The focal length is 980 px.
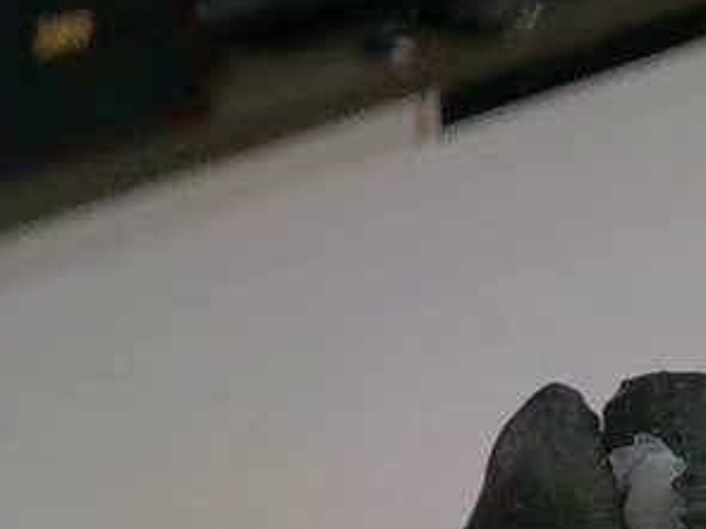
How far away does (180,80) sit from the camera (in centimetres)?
96.7

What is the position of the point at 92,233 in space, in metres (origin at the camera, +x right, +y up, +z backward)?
(-0.231, 0.026, -0.942)

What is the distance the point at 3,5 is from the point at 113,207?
18.6 centimetres

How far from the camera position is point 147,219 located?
3.140ft

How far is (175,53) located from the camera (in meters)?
0.959

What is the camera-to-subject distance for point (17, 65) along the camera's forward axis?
0.922 metres

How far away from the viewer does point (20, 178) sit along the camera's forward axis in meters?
0.935

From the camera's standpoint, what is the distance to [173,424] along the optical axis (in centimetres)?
36.8

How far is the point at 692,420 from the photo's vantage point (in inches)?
3.23

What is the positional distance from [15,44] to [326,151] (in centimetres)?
28.6

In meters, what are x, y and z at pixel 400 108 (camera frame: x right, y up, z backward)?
(0.051, 0.159, -1.032)

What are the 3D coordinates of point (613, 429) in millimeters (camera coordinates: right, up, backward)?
(23, -15, -85)

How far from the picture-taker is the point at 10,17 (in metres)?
0.913

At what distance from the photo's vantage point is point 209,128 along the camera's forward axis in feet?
3.170
